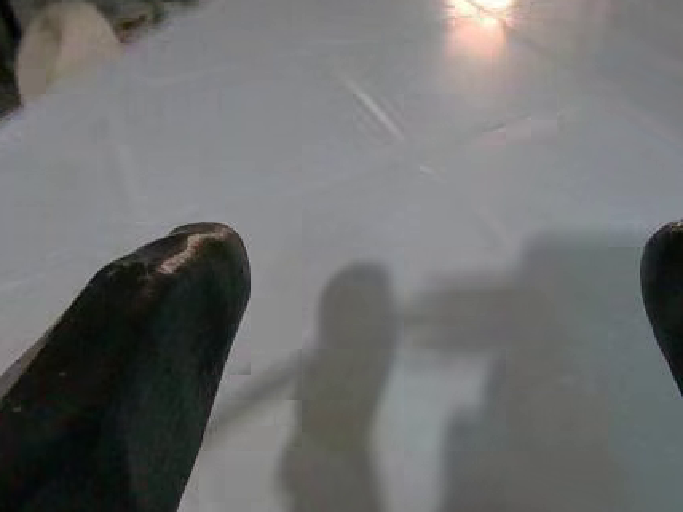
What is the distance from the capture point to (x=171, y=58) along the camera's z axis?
32.4 centimetres

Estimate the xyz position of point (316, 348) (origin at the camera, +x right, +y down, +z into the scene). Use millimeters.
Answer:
(-6, 25, 178)

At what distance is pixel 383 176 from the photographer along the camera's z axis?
0.792ft

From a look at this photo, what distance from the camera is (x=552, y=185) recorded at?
23.7 centimetres

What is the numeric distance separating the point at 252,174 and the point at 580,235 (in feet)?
0.391

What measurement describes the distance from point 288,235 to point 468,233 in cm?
6.0

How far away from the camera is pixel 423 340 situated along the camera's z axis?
0.179 metres

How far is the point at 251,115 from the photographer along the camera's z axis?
27.8 cm

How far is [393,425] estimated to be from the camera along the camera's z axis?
15.9cm

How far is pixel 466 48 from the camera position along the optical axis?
339 millimetres

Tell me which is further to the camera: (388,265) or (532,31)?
(532,31)

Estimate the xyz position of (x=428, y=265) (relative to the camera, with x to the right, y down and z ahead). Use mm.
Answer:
(28, 3, 203)

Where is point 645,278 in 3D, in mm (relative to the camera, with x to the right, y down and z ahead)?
(49, 4, 100)

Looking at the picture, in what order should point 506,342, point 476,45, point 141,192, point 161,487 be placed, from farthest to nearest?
point 476,45, point 141,192, point 506,342, point 161,487

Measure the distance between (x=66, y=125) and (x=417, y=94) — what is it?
149 millimetres

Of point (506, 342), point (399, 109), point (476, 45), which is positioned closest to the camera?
point (506, 342)

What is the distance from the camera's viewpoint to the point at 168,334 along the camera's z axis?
0.078 meters

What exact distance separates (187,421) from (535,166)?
0.646 feet

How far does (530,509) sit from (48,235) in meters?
0.166

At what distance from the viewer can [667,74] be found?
0.319m

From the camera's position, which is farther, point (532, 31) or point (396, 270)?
point (532, 31)

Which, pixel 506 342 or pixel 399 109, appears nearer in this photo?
pixel 506 342

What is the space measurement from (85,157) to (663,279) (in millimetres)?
219
